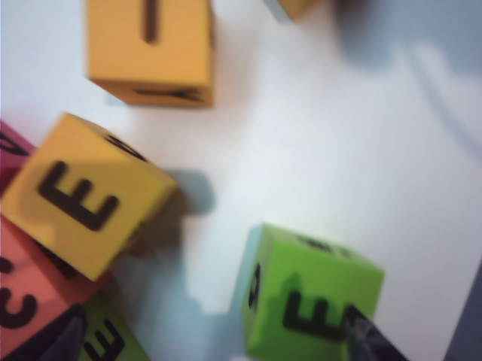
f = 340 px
Pick whichever of the red block near [41, 286] and the green D-and-E cube near [305, 281] is closer to the fingertips. the green D-and-E cube
